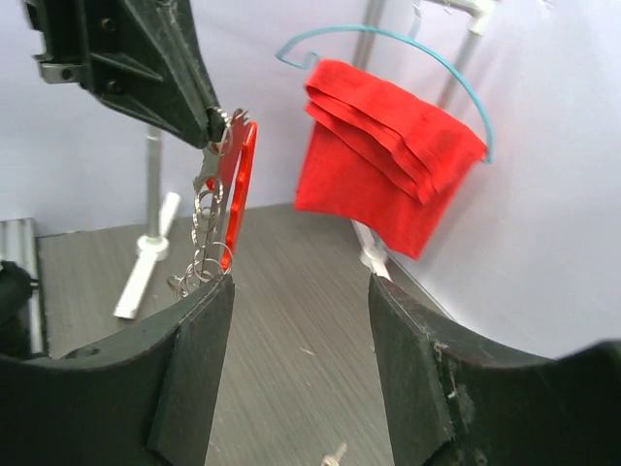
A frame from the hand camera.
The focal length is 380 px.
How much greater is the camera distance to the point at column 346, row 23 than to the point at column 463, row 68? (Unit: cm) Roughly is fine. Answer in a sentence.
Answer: I'd say 21 cm.
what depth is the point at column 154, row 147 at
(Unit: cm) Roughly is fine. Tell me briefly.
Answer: 62 cm.
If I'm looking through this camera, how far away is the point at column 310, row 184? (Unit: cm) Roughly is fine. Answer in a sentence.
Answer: Its depth is about 77 cm.
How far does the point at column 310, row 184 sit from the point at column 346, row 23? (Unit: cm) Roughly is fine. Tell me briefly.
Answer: Around 39 cm.
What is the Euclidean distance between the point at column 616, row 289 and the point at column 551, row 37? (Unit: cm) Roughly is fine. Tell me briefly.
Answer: ~40 cm
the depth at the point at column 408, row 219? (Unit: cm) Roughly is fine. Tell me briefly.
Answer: Looks like 73 cm.
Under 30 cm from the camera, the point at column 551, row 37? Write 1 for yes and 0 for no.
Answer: 0
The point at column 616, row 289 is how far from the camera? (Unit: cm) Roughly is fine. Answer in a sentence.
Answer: The camera is 56 cm from the point at column 616, row 289.
